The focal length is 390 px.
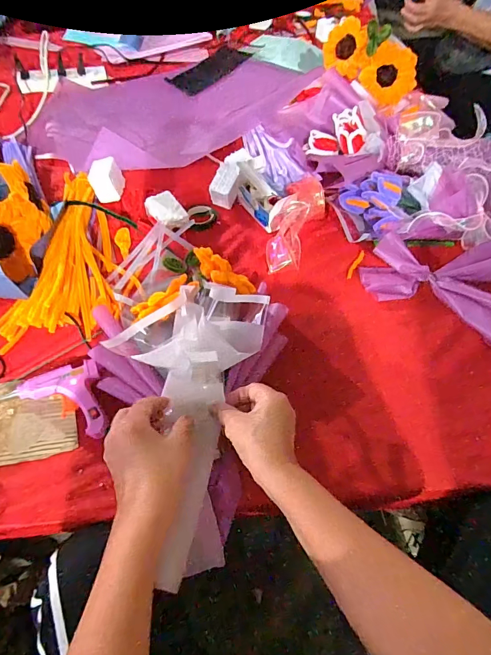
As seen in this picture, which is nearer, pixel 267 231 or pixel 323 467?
pixel 323 467

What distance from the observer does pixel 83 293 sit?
0.577m

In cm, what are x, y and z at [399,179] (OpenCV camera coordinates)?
(25.8, -24.7, 65.3)

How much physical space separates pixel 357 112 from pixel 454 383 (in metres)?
0.533

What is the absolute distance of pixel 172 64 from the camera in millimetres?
1029

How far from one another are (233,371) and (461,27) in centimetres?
125.2

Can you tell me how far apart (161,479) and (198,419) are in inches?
4.12

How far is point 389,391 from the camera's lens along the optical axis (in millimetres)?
547

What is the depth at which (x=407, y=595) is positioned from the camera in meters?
0.290

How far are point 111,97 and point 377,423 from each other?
0.934 m

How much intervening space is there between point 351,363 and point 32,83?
0.970m

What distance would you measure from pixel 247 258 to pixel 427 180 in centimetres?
32.2

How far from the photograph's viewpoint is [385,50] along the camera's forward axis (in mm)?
756

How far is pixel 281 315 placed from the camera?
54.8 cm

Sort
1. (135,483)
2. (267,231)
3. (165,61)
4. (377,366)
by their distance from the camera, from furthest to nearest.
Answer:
(165,61), (267,231), (377,366), (135,483)

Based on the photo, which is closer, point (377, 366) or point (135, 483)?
point (135, 483)

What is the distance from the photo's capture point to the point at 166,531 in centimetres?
35.5

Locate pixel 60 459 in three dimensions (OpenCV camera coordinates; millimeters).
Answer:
(-224, 159, 472)

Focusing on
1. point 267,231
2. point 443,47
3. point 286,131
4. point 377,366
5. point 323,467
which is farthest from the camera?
point 443,47

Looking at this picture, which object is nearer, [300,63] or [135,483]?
[135,483]

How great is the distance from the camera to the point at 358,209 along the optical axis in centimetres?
70.2

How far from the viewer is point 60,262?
1.869 ft

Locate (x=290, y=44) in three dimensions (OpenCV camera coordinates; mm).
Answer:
(122, -762, 1053)
